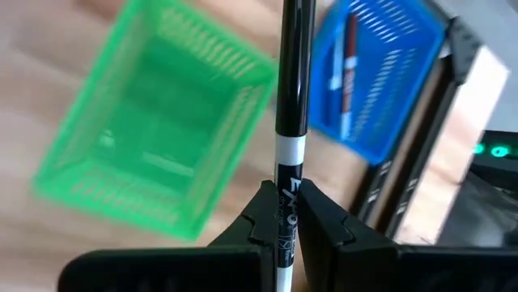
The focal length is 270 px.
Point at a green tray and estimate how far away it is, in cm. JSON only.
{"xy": [154, 154], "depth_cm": 23.1}
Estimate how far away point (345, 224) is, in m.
0.07
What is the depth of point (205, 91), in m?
0.24
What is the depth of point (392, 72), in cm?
28.9
